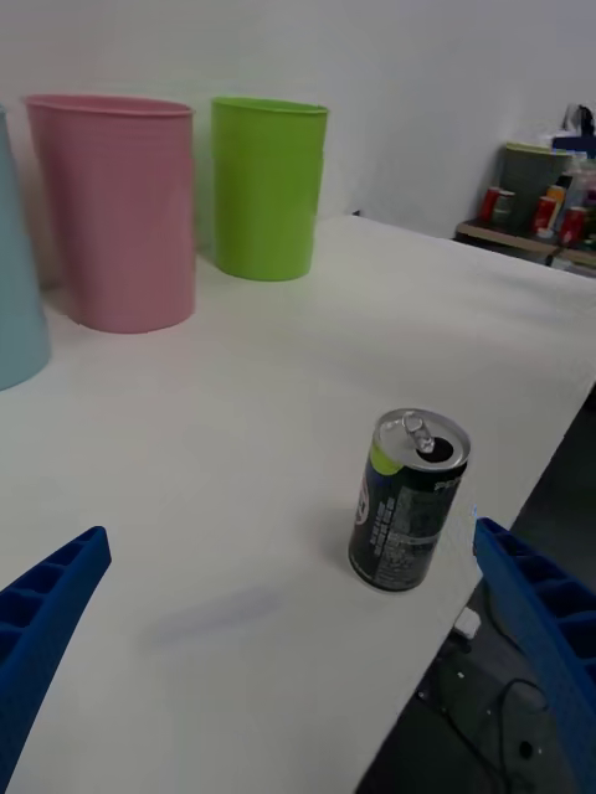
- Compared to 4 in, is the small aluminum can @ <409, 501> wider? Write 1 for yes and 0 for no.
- 0
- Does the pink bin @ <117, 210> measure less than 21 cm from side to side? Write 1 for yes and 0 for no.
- 1
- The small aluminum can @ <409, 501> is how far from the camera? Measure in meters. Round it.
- 0.25 m
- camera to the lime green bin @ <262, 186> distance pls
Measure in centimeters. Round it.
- 65 cm
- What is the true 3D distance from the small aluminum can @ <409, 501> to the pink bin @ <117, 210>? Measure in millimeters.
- 406 mm
